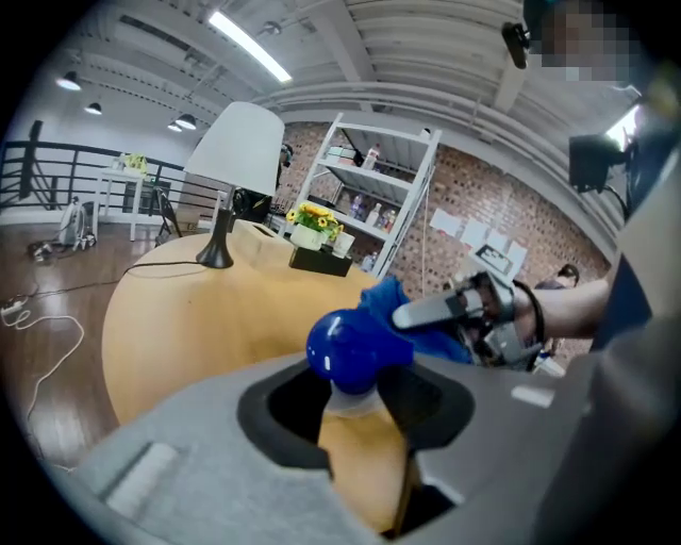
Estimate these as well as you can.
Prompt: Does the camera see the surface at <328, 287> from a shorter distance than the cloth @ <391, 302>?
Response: No.

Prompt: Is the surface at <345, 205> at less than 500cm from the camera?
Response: Yes.

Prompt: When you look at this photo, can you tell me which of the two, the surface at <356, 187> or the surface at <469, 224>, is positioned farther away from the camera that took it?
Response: surface at <356, 187>

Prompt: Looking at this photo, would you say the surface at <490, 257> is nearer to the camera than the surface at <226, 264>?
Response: Yes.

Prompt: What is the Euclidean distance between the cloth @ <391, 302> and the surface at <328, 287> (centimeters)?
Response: 35.5

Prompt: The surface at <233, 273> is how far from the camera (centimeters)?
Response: 33.9

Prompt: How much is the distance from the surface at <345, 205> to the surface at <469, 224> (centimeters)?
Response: 140.0

